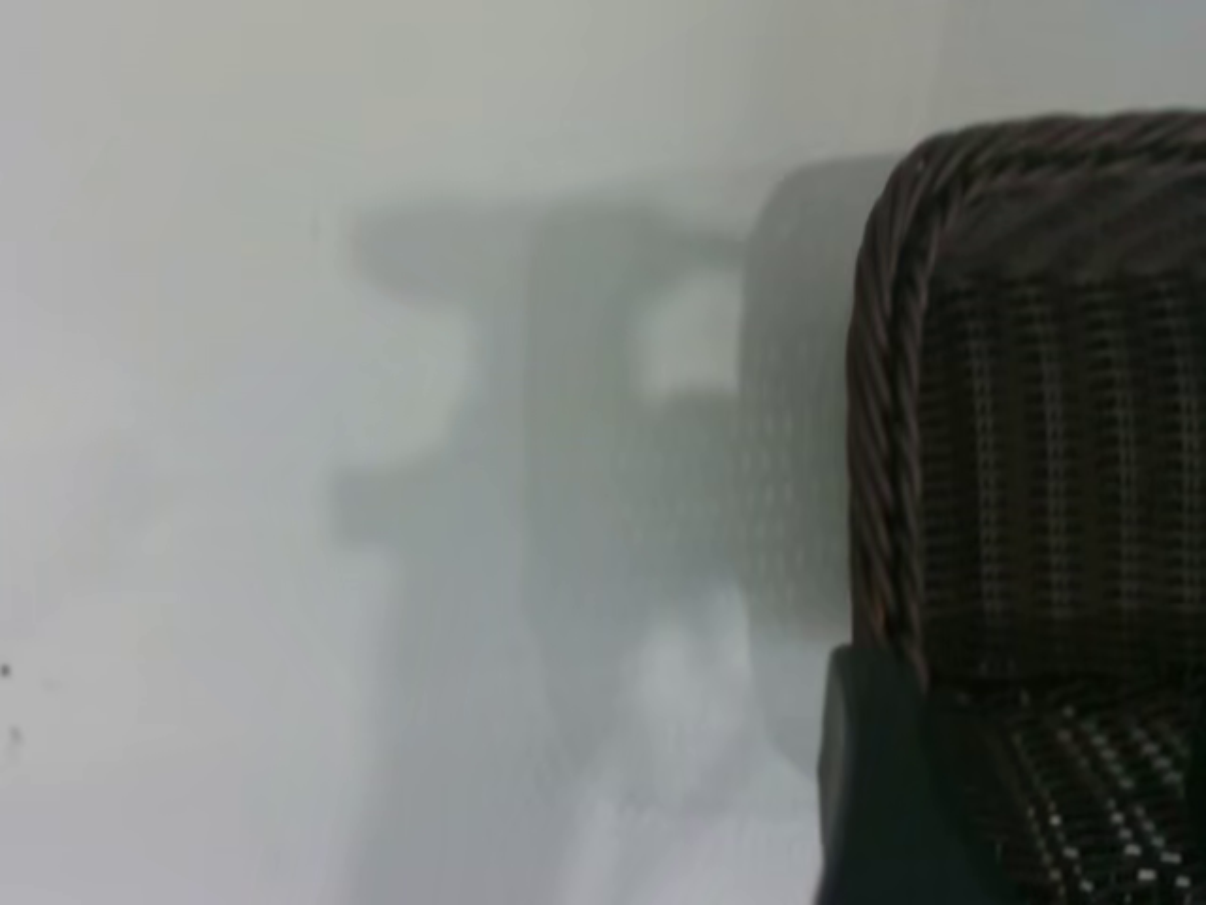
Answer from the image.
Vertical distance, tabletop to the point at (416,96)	0.0 centimeters
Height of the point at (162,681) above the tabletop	0.0 centimeters
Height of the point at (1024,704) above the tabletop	1.6 centimeters
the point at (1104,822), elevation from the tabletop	6.9 centimeters
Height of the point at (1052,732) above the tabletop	2.9 centimeters
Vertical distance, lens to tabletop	35.8 centimeters
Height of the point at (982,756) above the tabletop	4.1 centimeters
